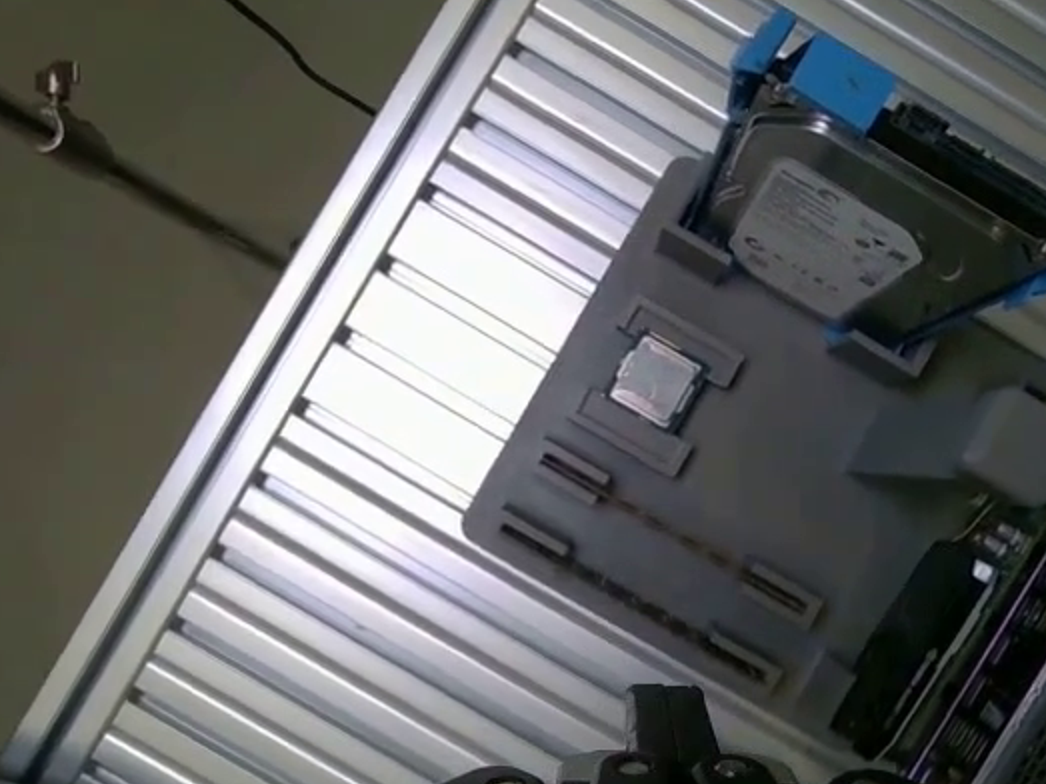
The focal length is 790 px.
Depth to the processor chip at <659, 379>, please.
Roughly 35.6cm.
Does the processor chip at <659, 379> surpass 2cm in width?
Yep.
